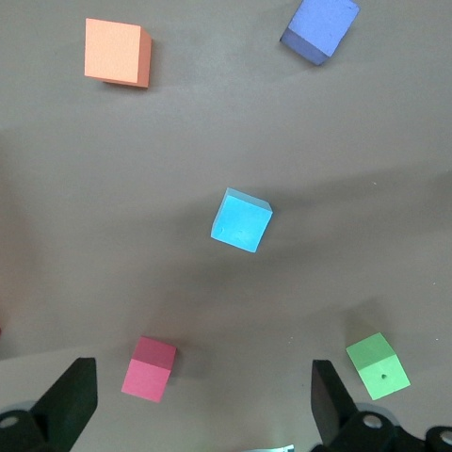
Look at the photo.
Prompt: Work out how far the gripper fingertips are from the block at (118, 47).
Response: 37.3 centimeters

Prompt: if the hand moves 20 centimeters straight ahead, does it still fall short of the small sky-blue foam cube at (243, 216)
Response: Yes

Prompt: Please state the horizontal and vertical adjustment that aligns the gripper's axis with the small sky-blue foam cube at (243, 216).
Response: Right by 2.8 centimeters / up by 5.4 centimeters

